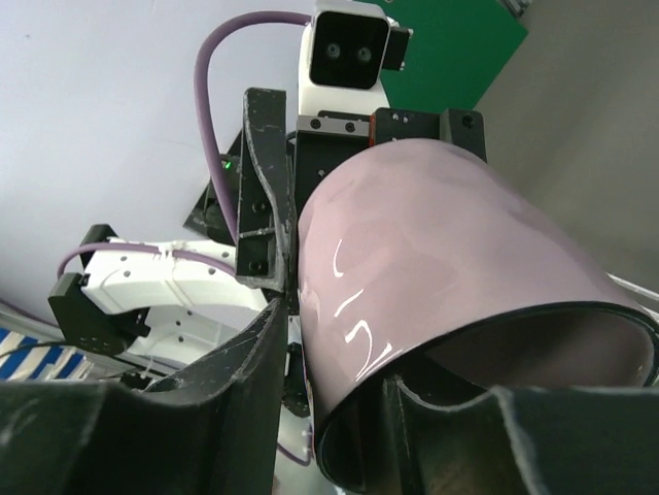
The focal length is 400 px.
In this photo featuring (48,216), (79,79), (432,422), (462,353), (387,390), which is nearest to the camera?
(432,422)

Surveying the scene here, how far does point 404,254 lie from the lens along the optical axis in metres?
0.098

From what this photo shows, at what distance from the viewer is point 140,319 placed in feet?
1.465

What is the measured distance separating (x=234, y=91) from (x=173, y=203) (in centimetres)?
23.8

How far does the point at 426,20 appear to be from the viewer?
679mm

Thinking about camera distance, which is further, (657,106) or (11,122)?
(11,122)

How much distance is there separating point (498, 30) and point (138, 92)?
63.9cm

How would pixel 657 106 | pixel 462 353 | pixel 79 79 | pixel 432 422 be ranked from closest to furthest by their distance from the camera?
pixel 432 422 < pixel 462 353 < pixel 657 106 < pixel 79 79

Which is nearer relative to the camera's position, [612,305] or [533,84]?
[612,305]

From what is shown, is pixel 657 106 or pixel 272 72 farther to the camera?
pixel 272 72

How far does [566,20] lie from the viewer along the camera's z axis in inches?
25.86

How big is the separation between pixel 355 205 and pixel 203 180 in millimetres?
704

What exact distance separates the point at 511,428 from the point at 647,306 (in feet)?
1.490

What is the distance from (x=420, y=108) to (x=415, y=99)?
1.9 centimetres

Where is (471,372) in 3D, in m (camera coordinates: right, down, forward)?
(0.051, 0.044, 0.144)

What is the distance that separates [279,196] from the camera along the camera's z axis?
0.162m

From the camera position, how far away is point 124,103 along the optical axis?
68.6 centimetres

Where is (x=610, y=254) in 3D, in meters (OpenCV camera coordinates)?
(0.302, 0.004, 0.429)

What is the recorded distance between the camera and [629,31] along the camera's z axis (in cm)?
54.8

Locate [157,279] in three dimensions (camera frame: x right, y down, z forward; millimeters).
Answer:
(-157, 27, 367)

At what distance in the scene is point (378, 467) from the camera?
0.238 ft

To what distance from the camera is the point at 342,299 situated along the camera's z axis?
4.05 inches

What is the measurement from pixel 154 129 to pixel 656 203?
2.411 feet
